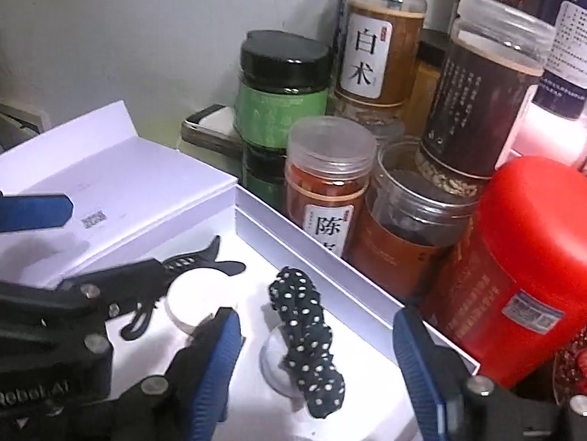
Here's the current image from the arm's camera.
The scrunchie: how wide, in cm? Return JSON.

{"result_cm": 2.5}

what is distance of the scrunchie to the camera
(Unit: cm) Return JSON.

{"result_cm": 19.0}

